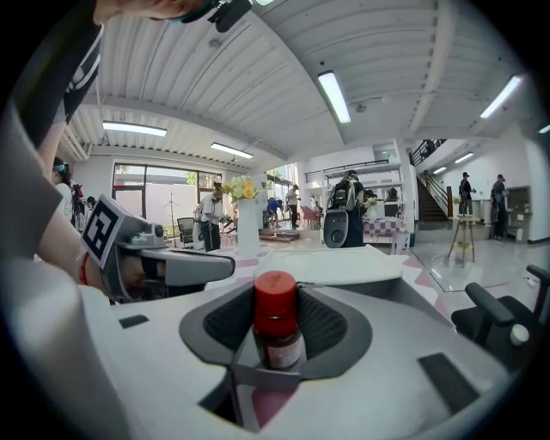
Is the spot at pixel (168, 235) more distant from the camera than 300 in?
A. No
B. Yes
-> A
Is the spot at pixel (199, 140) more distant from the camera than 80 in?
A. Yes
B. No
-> A
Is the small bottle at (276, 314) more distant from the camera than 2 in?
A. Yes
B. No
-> A
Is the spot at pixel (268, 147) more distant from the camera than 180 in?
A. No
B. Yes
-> A
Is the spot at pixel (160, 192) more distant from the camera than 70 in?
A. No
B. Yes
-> B
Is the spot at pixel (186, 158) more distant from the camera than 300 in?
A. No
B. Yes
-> A
